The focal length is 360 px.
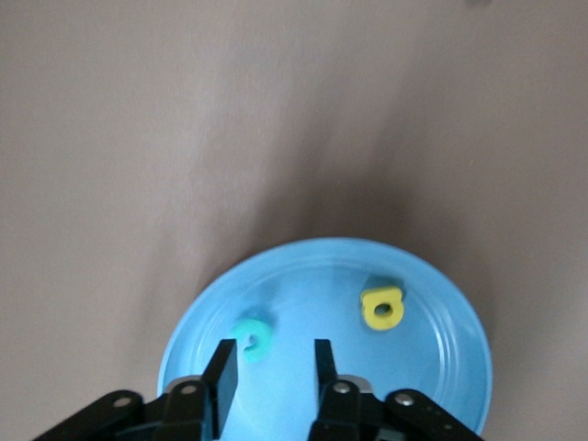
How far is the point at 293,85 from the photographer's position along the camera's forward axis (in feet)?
0.655

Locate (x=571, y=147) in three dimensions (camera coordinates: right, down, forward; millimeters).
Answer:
(167, -47, 215)

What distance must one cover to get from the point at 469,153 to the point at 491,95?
0.035 metres

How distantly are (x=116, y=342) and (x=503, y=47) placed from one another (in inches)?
11.50

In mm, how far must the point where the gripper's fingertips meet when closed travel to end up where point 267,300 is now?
54

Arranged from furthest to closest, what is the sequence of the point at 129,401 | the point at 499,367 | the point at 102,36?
the point at 499,367 → the point at 102,36 → the point at 129,401

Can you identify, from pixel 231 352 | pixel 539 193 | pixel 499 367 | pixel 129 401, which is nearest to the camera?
pixel 129 401

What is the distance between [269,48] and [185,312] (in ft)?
0.539

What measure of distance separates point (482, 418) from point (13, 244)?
0.996 feet

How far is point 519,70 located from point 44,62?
26.6 centimetres

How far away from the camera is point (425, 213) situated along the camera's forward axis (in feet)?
0.714

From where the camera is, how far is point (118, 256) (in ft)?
0.699

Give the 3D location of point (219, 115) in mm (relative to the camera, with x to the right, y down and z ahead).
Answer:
(-44, -62, 201)

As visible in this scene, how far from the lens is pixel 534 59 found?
20.4 cm

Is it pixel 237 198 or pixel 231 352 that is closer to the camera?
pixel 231 352

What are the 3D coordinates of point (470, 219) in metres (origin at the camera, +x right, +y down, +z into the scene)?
(0.108, -0.003, 0.220)

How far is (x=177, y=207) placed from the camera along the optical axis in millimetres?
209

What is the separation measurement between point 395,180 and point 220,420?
0.155 m

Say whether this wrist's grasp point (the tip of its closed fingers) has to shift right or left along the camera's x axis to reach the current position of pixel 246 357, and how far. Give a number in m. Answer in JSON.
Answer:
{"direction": "left", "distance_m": 0.021}

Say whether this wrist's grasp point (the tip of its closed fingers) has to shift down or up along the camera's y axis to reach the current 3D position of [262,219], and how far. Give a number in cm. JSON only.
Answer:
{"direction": "up", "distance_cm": 6.5}

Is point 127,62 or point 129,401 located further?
point 127,62

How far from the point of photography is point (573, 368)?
24.5 cm

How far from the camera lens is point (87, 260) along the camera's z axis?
21.3 centimetres

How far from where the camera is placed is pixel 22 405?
0.750ft

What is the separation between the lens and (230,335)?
216 millimetres

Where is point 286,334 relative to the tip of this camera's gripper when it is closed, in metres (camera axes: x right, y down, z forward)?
(0.004, 0.007, 0.058)
